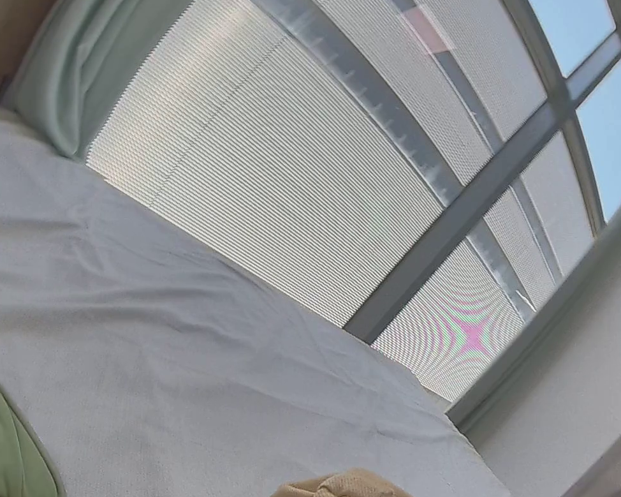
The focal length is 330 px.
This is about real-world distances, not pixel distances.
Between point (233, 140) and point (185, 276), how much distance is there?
582 millimetres

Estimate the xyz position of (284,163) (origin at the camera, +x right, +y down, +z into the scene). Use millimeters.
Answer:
(-95, -304, 1222)

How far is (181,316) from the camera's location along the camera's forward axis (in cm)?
55.6

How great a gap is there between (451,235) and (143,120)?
1264 millimetres

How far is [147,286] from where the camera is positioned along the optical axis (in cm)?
56.2

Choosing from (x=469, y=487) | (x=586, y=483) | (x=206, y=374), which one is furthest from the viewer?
(x=586, y=483)

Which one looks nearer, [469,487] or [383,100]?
[469,487]

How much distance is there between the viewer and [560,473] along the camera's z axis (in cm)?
121.6

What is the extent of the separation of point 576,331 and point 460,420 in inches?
38.74

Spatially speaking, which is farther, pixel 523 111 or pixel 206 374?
pixel 523 111

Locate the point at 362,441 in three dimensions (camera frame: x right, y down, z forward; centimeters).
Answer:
(9.3, 36.6, 55.4)

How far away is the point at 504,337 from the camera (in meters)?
1.82

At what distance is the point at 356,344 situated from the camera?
129.0cm

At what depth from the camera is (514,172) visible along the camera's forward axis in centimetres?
141.0

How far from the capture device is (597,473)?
4.104 ft

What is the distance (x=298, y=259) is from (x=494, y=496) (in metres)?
1.12

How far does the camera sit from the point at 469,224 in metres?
1.42

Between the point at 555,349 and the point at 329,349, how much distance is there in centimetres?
168.6

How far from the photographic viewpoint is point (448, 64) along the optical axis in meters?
1.29

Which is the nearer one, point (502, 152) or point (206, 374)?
point (206, 374)

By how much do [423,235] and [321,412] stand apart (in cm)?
116.4

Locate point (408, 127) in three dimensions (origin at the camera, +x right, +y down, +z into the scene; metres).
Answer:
(0.382, -0.512, 1.338)

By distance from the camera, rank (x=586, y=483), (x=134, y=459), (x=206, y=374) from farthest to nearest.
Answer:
(x=586, y=483), (x=206, y=374), (x=134, y=459)
